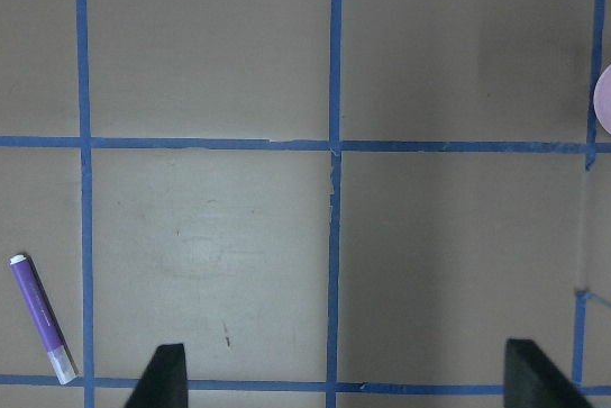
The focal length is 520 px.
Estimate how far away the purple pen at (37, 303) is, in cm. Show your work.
Actual size: about 13.3 cm
Edges: (17, 255), (69, 380)
Size in the image = sqrt((69 - 17)^2 + (380 - 255)^2) = 135 px
Distance = focal length * actual size / size in the image = 520 * 13.3 / 135 = 51.2 cm
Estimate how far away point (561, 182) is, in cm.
49.9
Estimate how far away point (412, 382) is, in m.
0.52
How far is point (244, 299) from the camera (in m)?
0.51
